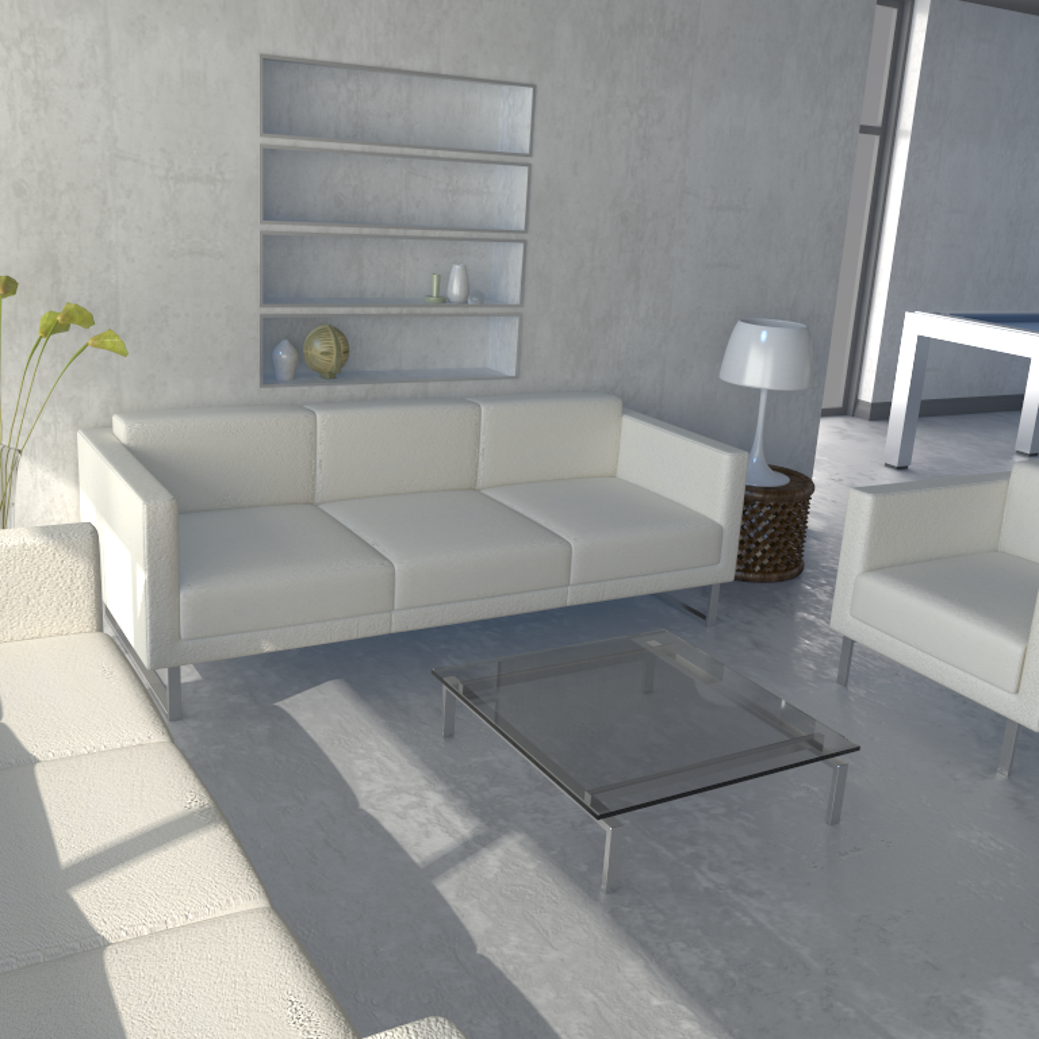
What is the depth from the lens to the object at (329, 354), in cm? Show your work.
Edge pixels: (340, 330), (312, 370)
True span parallel to the image plane ≈ 16.0 cm
Span in the image = √((340 − 312)² + (370 − 330)²) = 49 px
Focal length ≈ 1200 px
Distance from the camera = focal length × true span / span in the image = 1200 × 16.0 / 49 = 391.8 cm
